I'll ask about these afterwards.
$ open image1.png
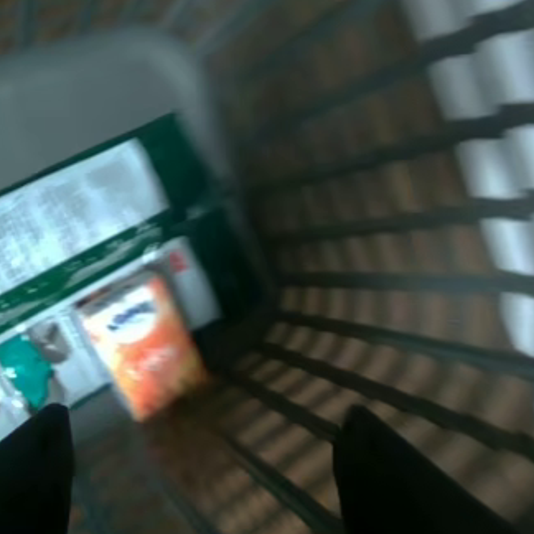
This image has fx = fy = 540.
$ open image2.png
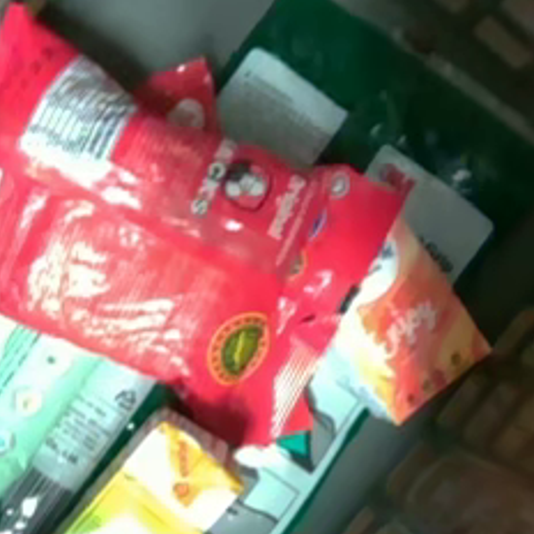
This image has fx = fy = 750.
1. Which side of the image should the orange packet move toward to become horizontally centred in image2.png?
left
